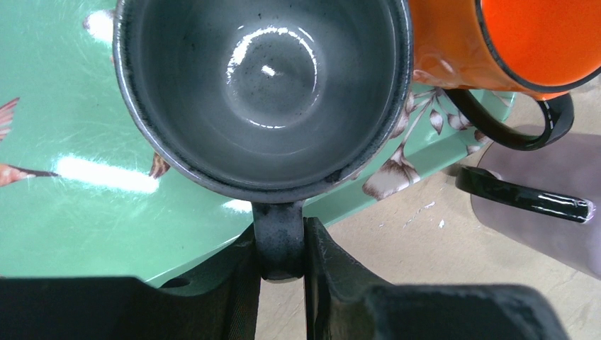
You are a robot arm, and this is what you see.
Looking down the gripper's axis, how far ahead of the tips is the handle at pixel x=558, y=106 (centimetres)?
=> 2.8 cm
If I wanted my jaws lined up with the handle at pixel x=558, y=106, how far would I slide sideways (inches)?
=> right by 4.6 in
